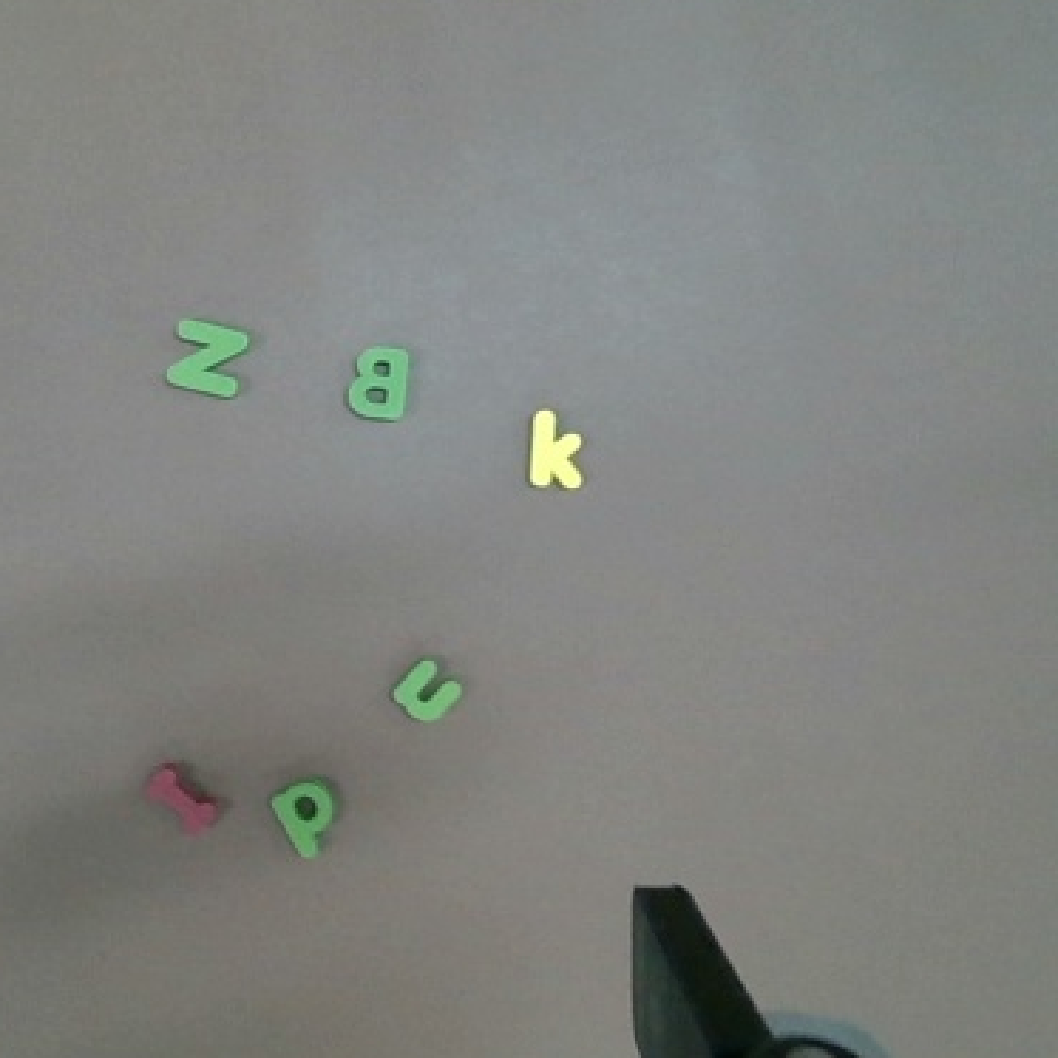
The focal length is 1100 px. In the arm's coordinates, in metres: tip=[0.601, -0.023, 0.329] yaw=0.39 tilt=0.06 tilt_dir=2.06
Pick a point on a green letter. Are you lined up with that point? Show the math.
Green letter: at (381, 390)
Spot straight below the gripper: (357, 597)
Gap right in the picture ≈ 0.012 m
Gap up in the picture ≈ 0.092 m
Picture right, in the arm's axes = (cos(yaw), sin(yaw)) = (cos(0.39), sin(0.39)) = (0.925, 0.380)
Picture up, in the arm's axes = (-sin(yaw), cos(yaw)) = (-0.380, 0.925)
Move = gap right × picture right + gap up × picture up = 0.012 × (0.925, 0.380) + 0.092 × (-0.380, 0.925) = (-0.024, 0.090) m
Target = tip + move = (0.601, -0.023) + (-0.024, 0.090) = (0.577, 0.067) m
Distance to move = √((-0.024)² + 0.090²) = 0.093 m
Lined up (within 0.02 m)? 0.093 ≥ 0.02, so no
